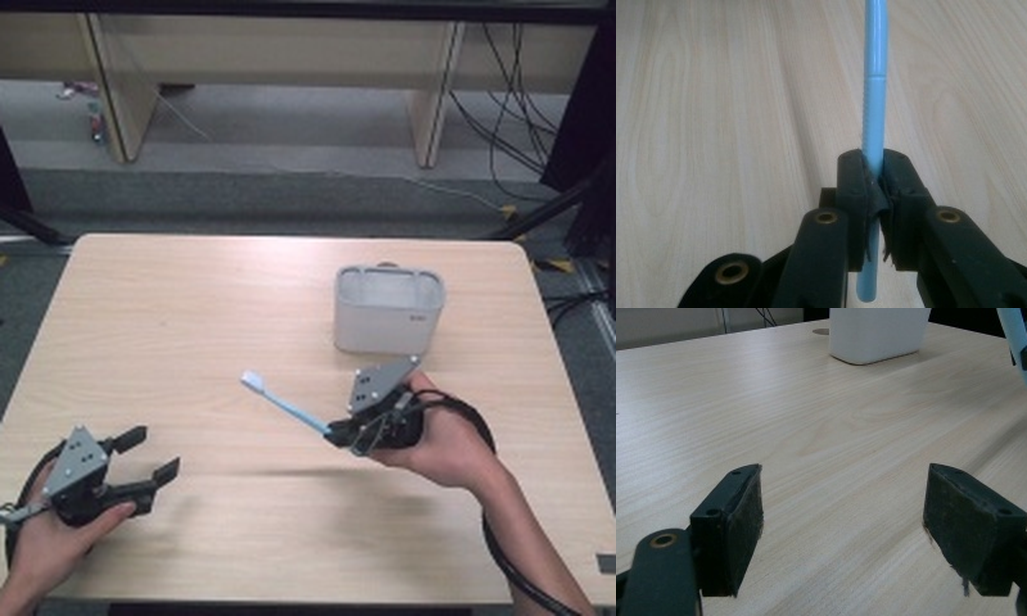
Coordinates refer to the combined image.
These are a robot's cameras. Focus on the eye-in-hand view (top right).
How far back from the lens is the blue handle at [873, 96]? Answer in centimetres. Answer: 8.7 centimetres.
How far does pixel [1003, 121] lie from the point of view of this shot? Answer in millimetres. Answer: 187 millimetres.
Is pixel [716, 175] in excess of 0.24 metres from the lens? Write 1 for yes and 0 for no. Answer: 0
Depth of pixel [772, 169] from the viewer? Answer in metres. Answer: 0.178 metres.
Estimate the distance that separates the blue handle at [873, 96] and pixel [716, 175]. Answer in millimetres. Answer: 125 millimetres.
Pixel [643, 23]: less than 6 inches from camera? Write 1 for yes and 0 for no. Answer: 0
